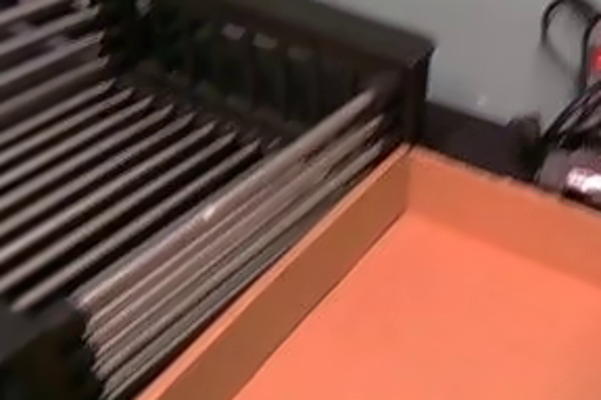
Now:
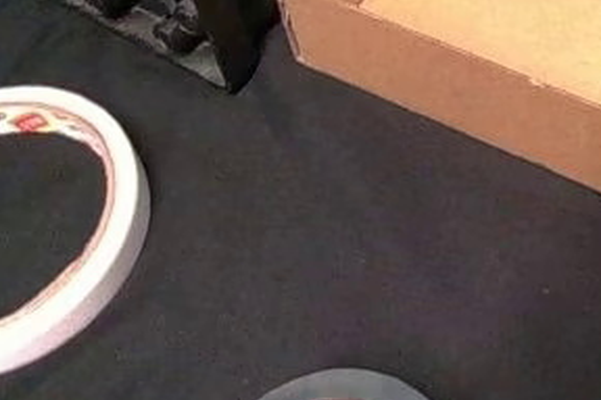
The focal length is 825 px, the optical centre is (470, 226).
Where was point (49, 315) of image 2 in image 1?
out of view
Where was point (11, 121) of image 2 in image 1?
out of view
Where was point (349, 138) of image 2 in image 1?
out of view
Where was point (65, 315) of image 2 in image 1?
out of view
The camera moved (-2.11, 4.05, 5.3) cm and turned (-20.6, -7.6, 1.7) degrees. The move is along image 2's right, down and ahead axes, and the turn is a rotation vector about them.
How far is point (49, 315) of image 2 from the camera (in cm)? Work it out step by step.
Match in image 1: out of view, so can't triangulate
Depth by eye ~ 21.4 cm
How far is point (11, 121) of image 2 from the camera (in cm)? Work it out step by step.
Match in image 1: out of view, so can't triangulate
Depth by eye ~ 25.8 cm
